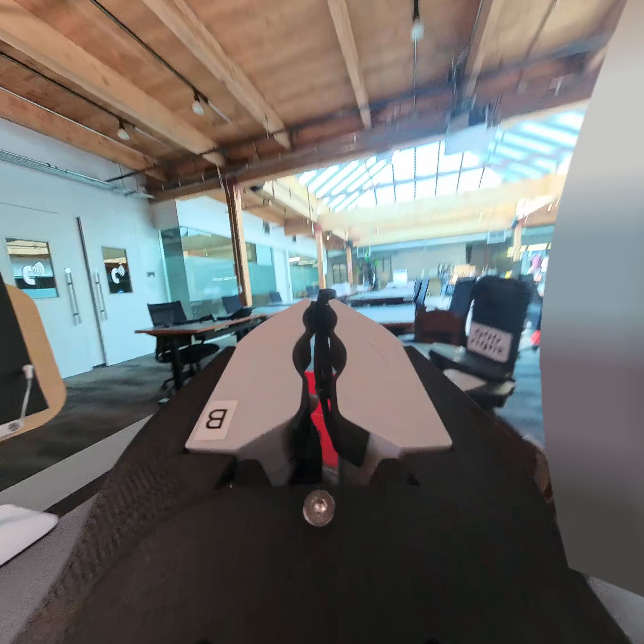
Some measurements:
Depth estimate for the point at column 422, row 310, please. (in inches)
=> 82.6
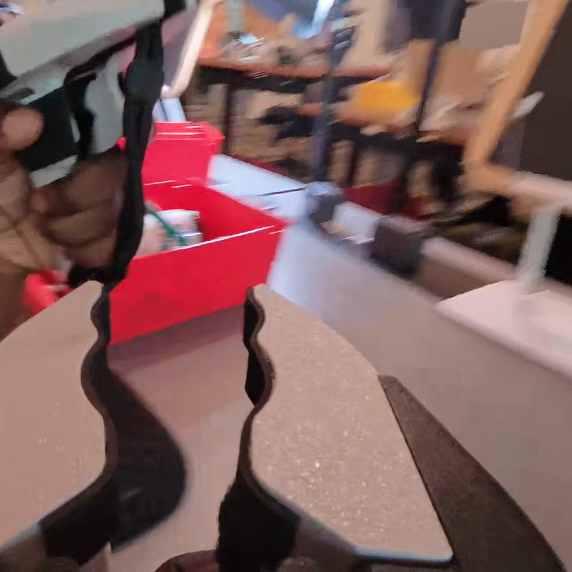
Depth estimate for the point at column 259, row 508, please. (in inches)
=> 2.7
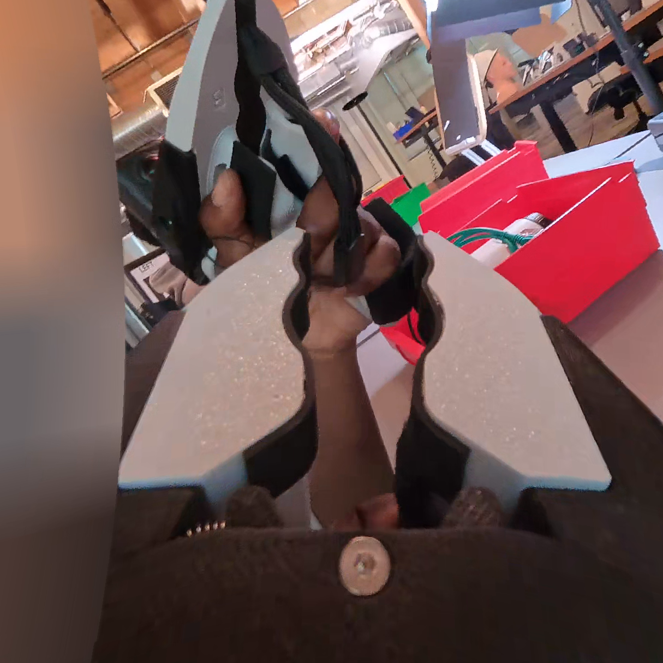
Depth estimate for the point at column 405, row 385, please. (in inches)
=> 22.0
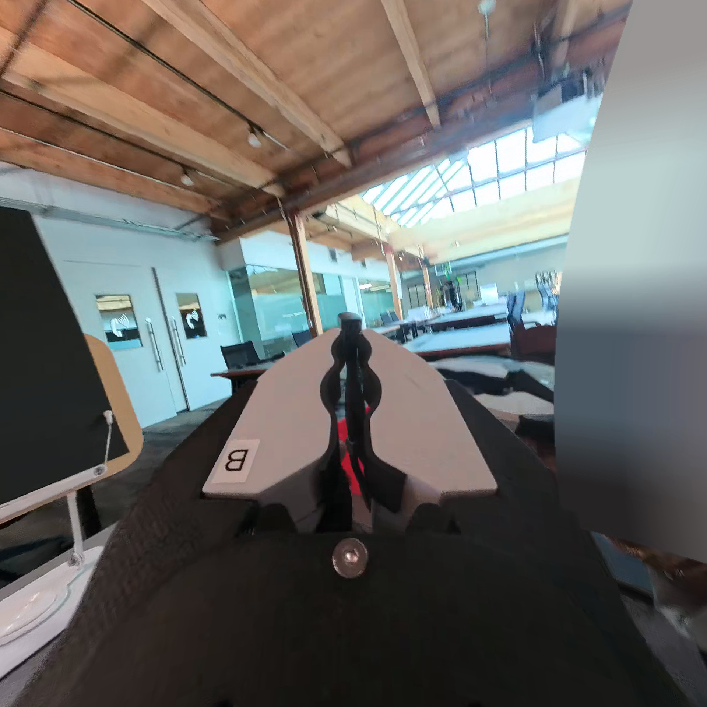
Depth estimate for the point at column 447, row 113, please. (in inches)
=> 145.6
